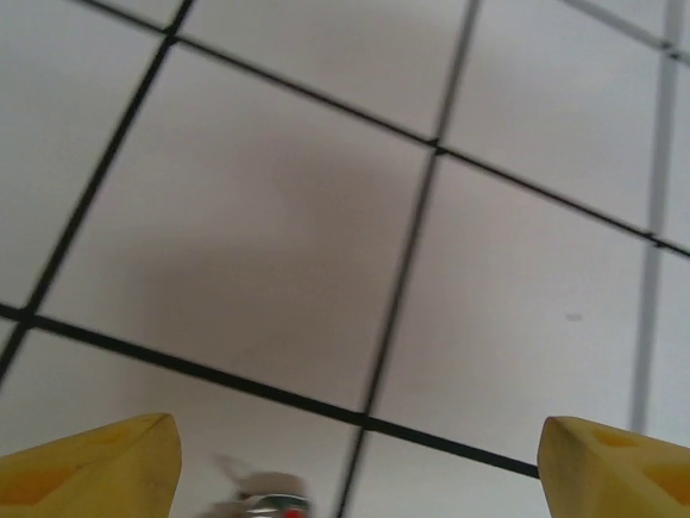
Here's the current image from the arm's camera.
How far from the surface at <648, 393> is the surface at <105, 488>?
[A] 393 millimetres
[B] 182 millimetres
[B] 182 millimetres
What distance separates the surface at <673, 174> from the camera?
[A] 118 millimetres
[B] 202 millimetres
[B] 202 millimetres
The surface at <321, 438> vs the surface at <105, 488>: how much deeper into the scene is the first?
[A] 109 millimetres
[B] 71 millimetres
[B] 71 millimetres
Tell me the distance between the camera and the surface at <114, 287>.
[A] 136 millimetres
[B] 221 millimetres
[A] 136 millimetres
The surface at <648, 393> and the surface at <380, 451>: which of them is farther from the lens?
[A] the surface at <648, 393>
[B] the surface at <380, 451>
[A] the surface at <648, 393>
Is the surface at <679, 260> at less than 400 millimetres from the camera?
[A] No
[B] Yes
[B] Yes
